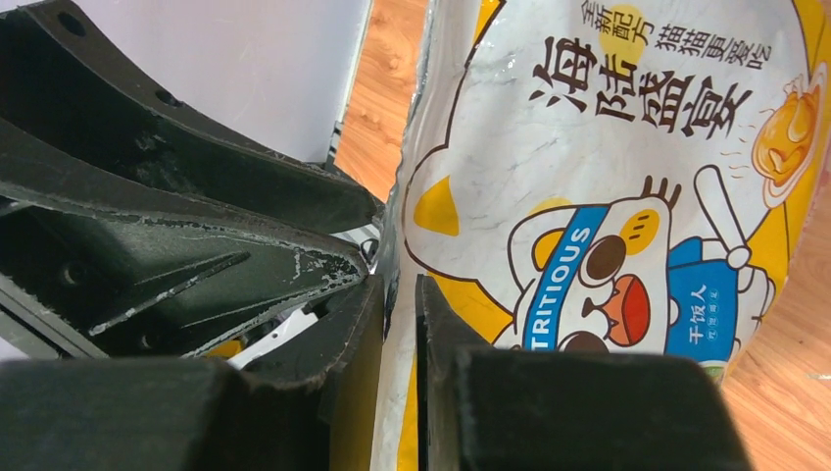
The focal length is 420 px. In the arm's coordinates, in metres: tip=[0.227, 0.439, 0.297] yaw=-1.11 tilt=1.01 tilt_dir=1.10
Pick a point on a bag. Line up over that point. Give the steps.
Bag: pixel (612, 151)
Where the gripper would land: (467, 265)
Error right in the image ≈ 0.041 m
Error up in the image ≈ 0.048 m
Image right, in the arm's axes = (cos(yaw), sin(yaw)) = (cos(-1.11), sin(-1.11)) = (0.445, -0.896)
Image up, in the arm's axes = (-sin(yaw), cos(yaw)) = (0.896, 0.445)
Move = error right × image right + error up × image up = 0.041 × (0.445, -0.896) + 0.048 × (0.896, 0.445) = (0.061, -0.015) m
Target = tip + move = (0.227, 0.439) + (0.061, -0.015) = (0.288, 0.424) m
Distance to move = √(0.061² + (-0.015)²) = 0.063 m
Lined up to begin with (within 0.02 m)? 0.063 ≥ 0.02, so no
